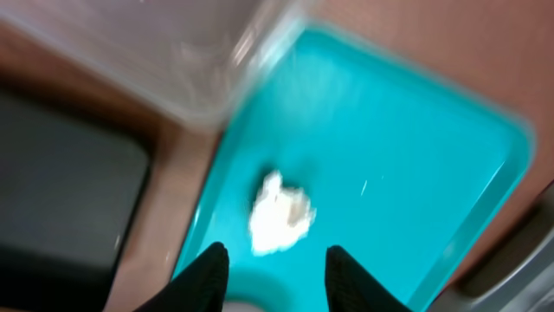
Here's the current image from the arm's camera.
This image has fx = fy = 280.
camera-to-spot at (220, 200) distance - 27.0 centimetres.
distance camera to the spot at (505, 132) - 28.2 centimetres.
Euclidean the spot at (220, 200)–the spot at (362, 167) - 14.3 centimetres.
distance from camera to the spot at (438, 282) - 33.8 centimetres.
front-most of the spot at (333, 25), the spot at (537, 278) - The spot at (333, 25).
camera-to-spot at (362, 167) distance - 27.9 centimetres.
